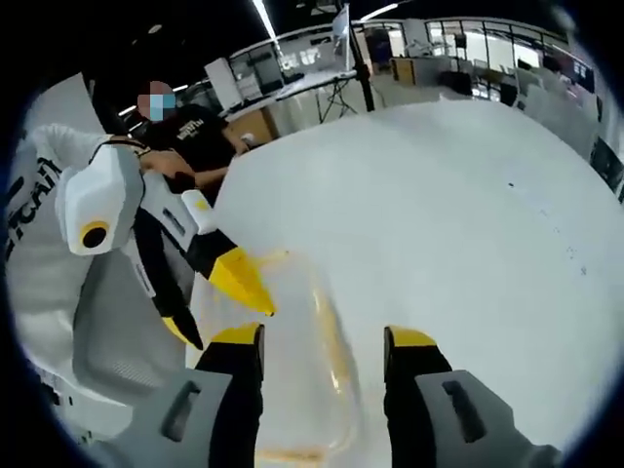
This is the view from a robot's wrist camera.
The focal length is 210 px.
Of the black shirt at (189, 136) and the container at (292, 390), the shallower in depth is the container.
From the lens, the spot at (195, 301) is about 277 mm away.
Looking through the camera, the spot at (456, 115) is about 455 mm away.
Along the camera's viewing axis, the spot at (266, 356) is 197 mm out.
The distance separating the black shirt at (189, 136) and the container at (292, 390) is roughly 1013 mm.
Along the camera's viewing axis, the spot at (218, 284) is 111 mm out.
The camera's distance to the spot at (178, 291) comes out to 162 mm.
